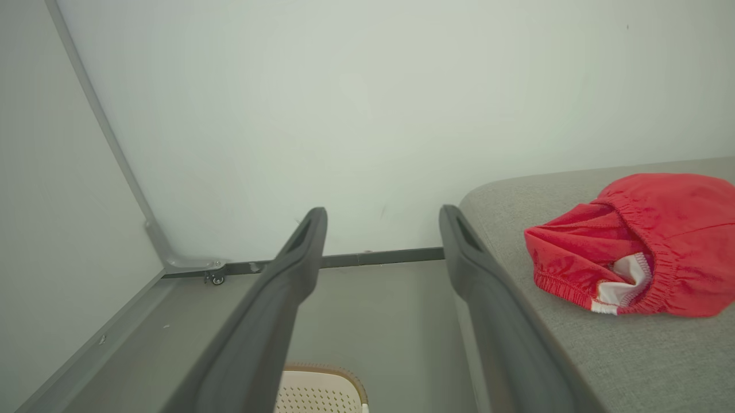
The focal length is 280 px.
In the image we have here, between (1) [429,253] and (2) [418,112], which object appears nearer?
(2) [418,112]

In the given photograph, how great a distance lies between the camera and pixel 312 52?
0.68 m

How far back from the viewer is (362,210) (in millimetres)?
863

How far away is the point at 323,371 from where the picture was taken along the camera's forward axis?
47.0 cm

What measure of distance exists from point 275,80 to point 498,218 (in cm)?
61.5

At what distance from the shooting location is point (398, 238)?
0.90 m

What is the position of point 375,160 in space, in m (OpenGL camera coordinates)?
(0.026, 0.126, -0.787)

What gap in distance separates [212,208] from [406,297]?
0.66 m

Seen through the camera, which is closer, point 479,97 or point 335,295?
point 479,97

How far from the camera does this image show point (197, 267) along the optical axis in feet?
3.12

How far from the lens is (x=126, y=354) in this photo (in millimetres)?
754

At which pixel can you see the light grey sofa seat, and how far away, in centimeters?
[661,356], 20.3 centimeters

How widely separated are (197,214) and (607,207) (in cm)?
101.7

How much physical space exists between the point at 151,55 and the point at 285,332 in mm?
932

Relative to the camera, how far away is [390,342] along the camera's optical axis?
674mm

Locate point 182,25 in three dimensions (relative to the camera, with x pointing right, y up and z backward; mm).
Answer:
(-447, 440, -673)

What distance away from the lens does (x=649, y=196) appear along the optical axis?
0.876 ft

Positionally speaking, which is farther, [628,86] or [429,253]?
[429,253]
